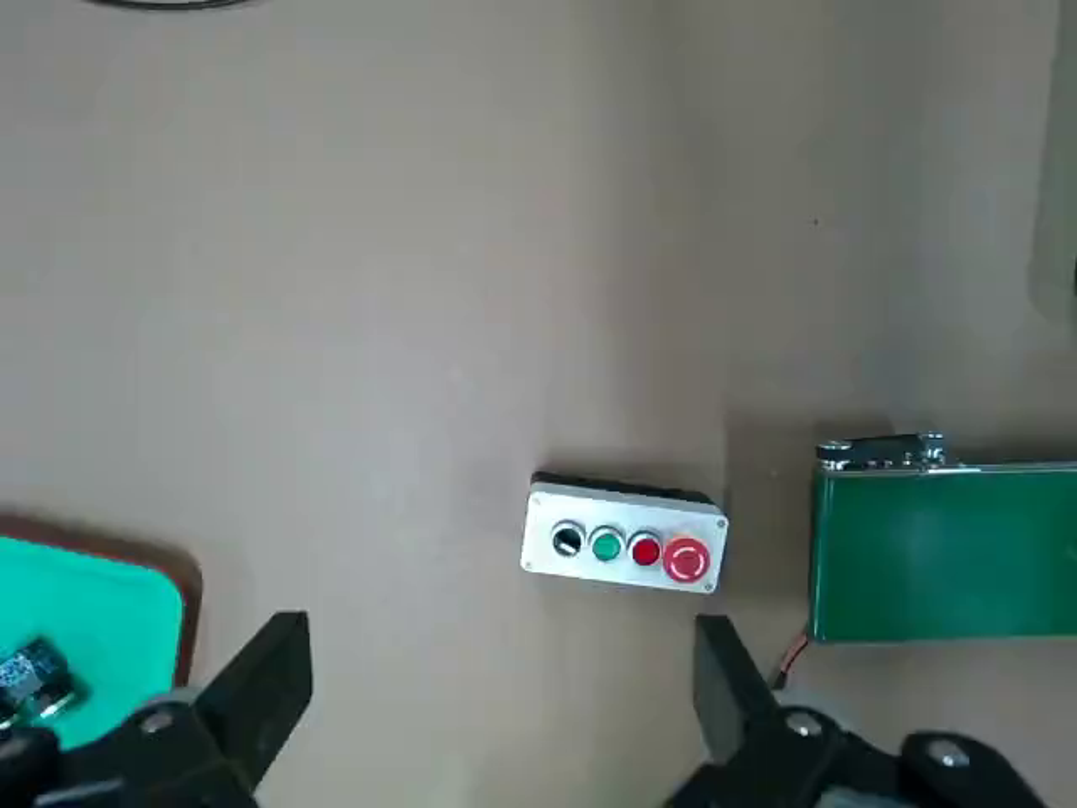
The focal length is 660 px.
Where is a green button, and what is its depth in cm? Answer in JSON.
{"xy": [608, 546], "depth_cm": 54.6}
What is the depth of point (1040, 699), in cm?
65.6
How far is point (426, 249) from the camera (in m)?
0.578
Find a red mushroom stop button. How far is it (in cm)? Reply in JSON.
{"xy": [685, 559], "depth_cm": 53.8}
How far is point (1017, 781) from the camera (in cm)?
8.5
